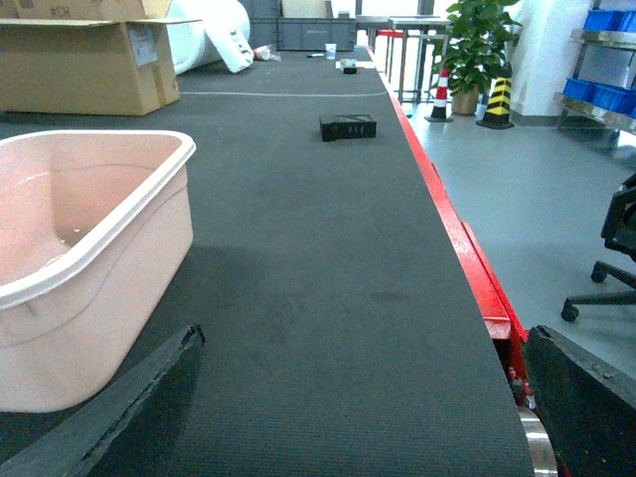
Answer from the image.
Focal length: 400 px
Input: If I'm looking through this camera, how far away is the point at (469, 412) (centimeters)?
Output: roughly 32.5 centimeters
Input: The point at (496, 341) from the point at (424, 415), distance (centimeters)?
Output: roughly 13.7 centimeters
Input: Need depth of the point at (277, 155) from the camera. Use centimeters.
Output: roughly 87.5 centimeters
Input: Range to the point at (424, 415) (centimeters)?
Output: roughly 32.3 centimeters
